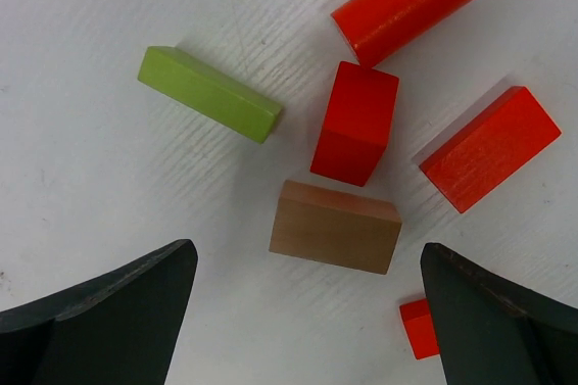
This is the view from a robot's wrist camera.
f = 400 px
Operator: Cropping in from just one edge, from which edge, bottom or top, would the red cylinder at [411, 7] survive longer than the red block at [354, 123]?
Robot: Bottom.
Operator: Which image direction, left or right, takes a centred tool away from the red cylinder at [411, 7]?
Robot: Left.
